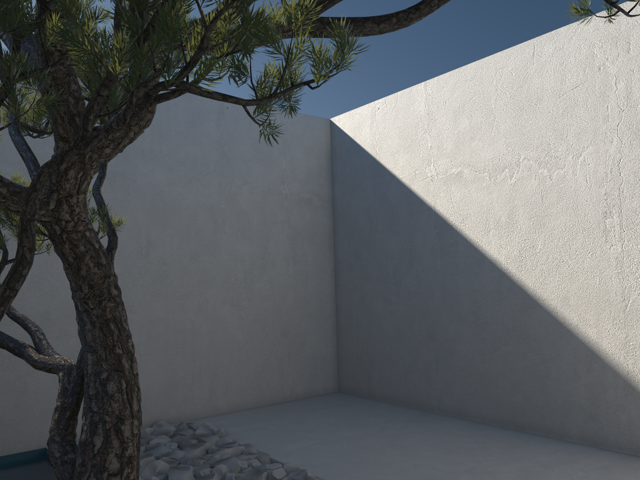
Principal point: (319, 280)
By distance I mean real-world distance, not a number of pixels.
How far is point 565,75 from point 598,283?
1385 millimetres

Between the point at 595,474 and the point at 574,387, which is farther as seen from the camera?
the point at 574,387

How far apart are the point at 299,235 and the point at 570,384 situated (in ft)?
8.95

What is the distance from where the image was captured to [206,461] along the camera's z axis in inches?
137

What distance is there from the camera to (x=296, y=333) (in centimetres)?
528

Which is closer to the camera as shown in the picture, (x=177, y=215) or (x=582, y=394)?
(x=582, y=394)

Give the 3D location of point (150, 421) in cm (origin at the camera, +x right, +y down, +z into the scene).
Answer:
(-135, 112, 439)

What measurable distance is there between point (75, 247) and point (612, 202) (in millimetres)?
3222

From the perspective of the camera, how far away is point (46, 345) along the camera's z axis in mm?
1562

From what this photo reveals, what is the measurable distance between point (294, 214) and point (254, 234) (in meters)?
0.50

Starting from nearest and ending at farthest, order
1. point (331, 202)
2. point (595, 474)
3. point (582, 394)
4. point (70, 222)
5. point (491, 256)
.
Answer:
point (70, 222)
point (595, 474)
point (582, 394)
point (491, 256)
point (331, 202)

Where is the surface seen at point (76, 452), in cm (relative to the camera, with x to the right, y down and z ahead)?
(-59, 42, 133)

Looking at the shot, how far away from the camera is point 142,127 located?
4.03 ft

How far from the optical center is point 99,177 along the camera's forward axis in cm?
164

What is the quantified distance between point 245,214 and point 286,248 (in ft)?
1.73

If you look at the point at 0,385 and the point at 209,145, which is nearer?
the point at 0,385

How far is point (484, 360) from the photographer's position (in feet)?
13.8

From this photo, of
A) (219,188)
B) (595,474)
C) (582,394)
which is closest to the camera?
(595,474)

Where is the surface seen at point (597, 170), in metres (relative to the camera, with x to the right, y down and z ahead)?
(1.76, -0.69, 3.51)

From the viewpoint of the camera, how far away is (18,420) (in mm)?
3818

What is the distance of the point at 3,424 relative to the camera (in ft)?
12.3

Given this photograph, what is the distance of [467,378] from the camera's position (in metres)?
4.33

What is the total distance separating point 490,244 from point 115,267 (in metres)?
2.85
